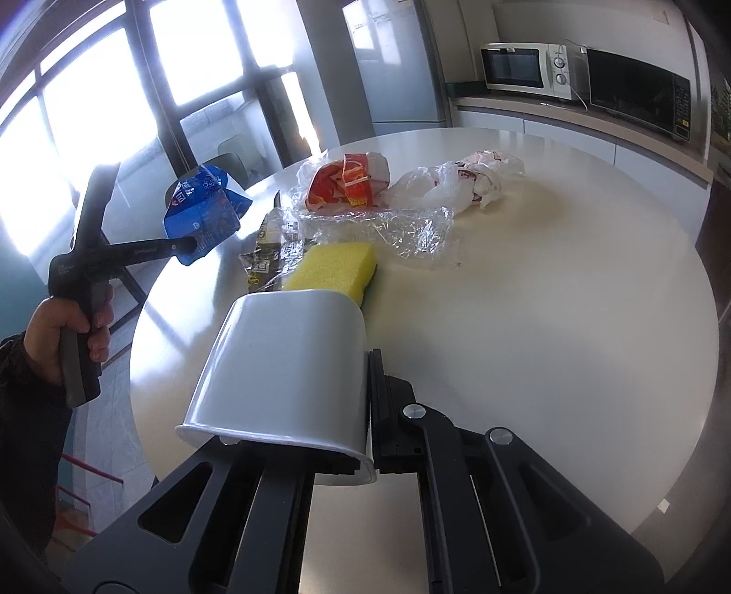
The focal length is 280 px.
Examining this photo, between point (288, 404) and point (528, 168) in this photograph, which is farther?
point (528, 168)

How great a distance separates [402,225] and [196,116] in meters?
2.02

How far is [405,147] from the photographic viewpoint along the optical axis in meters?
0.49

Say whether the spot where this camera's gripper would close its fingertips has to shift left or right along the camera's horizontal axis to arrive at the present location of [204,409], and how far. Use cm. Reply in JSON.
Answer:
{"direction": "left", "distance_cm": 5.1}

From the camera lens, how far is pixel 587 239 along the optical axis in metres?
0.19

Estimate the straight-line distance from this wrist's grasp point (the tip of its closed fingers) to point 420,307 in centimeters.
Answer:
7.4

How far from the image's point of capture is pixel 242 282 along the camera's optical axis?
0.27m

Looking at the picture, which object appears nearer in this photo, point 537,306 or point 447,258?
point 537,306

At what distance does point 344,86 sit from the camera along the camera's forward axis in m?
1.29

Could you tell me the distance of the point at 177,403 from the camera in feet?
0.54

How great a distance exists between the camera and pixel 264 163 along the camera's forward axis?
2.21 meters

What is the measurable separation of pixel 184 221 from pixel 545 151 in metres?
0.54

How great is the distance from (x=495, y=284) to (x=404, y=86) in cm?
130.1

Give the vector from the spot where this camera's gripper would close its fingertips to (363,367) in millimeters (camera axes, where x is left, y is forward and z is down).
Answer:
(1, -27, -8)

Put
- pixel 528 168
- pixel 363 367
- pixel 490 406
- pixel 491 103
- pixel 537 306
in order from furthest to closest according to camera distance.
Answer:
pixel 491 103 > pixel 528 168 > pixel 537 306 > pixel 490 406 > pixel 363 367

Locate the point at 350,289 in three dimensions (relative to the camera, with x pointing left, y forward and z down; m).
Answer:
(0.008, 0.183, -0.001)

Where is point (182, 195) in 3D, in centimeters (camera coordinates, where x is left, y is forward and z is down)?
(20.1, 25.3, -10.6)

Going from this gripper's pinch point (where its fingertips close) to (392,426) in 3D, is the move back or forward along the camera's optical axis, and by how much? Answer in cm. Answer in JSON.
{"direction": "back", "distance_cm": 5.0}

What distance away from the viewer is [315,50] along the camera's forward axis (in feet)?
3.71

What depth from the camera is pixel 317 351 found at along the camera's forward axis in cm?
9.2

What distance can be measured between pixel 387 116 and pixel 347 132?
323mm

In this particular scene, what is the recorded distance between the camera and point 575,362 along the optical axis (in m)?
0.12

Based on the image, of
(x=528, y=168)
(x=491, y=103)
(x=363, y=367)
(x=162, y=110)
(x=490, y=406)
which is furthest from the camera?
(x=162, y=110)

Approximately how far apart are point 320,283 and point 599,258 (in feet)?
0.75

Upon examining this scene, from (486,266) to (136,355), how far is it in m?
0.34

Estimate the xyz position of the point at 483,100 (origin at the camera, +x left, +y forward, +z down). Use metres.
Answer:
(-0.492, 0.885, -0.779)

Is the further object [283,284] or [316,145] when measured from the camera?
[316,145]
